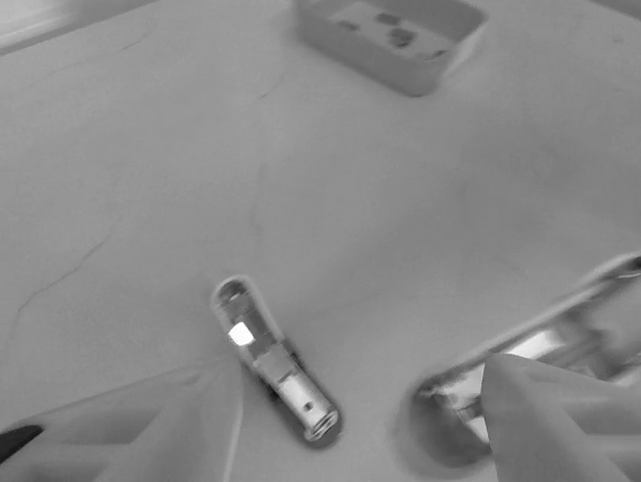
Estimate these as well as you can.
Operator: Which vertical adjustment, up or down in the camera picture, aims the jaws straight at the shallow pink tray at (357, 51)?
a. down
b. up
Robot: b.
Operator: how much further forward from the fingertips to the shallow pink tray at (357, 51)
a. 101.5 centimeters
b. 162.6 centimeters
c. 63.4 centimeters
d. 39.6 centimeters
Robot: d.
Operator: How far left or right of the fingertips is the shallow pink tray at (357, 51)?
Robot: 0.2 centimeters to the left
